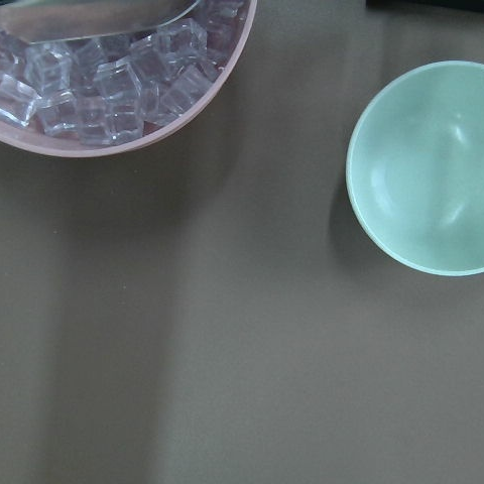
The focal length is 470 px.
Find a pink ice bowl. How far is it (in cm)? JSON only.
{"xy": [88, 81], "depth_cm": 29.5}
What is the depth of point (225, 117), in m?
0.353
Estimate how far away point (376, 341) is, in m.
0.357
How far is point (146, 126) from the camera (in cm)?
29.4
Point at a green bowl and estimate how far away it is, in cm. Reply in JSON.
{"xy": [454, 166], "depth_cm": 34.3}
